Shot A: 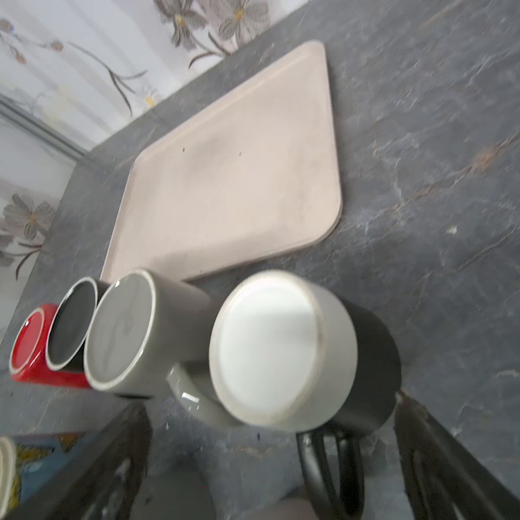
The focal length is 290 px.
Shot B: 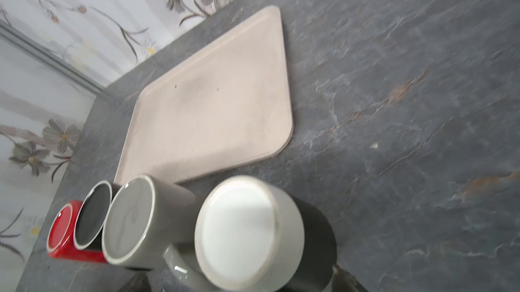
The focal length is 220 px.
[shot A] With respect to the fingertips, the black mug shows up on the left side of the frame.
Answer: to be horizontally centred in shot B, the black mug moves right.
